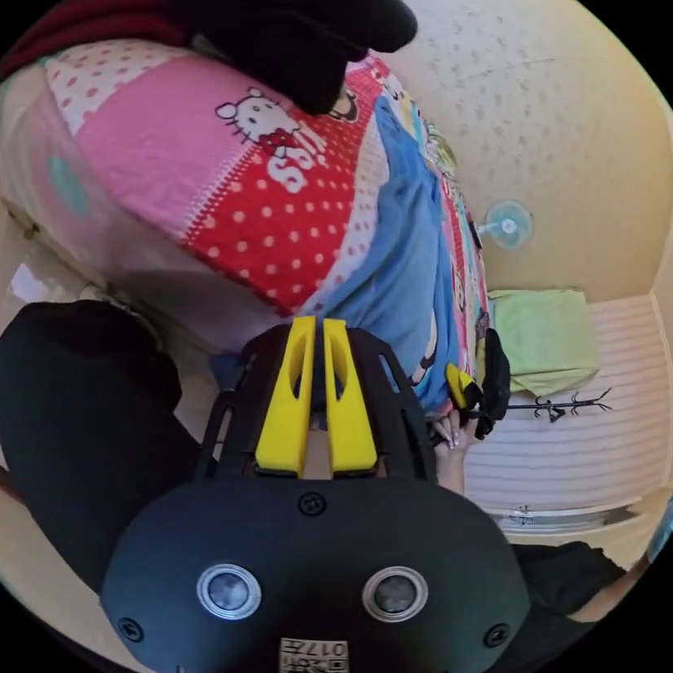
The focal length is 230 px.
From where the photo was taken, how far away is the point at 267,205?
14.0 centimetres

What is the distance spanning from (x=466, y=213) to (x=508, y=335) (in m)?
1.19

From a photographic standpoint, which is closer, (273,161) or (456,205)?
(273,161)

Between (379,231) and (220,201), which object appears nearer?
(220,201)

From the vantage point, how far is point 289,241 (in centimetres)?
15.7

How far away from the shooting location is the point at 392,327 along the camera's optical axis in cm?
25.1

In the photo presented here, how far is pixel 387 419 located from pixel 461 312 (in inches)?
26.54

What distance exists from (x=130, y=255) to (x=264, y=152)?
0.15 meters

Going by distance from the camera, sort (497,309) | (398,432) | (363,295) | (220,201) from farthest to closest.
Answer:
(497,309)
(363,295)
(220,201)
(398,432)

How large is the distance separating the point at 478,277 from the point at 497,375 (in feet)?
1.99

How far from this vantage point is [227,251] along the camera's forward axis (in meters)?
0.14

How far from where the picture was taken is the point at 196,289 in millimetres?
196

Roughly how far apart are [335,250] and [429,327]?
20.1 centimetres

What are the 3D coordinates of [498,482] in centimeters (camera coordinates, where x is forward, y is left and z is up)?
(165.9, -156.0, -140.7)

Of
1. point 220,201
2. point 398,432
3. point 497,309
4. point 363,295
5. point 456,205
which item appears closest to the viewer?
point 398,432

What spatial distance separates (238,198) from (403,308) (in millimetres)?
203

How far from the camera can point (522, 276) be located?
174.8 centimetres

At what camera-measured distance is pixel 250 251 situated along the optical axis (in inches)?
5.79

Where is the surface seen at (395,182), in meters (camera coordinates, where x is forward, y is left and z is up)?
(0.292, -0.090, 0.225)

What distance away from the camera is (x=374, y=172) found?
0.27 m

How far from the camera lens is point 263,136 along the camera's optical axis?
12.9 cm

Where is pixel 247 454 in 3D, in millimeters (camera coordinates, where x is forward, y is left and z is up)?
(62, 26, -36)

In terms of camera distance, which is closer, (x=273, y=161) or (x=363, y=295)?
(x=273, y=161)
